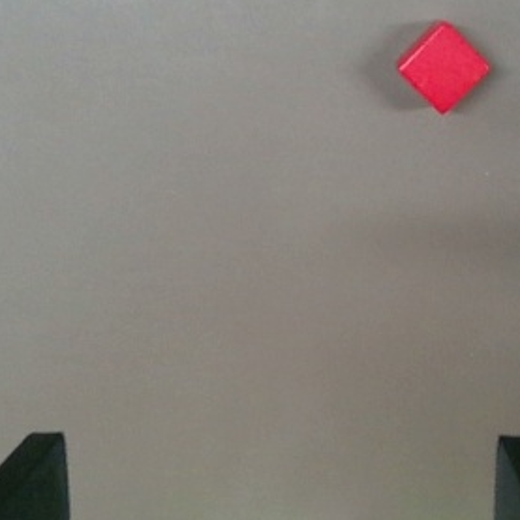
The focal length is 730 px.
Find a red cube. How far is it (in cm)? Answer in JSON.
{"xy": [445, 68], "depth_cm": 53.2}
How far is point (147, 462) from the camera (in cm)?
69.8
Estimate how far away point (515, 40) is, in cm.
57.4
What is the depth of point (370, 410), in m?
0.669
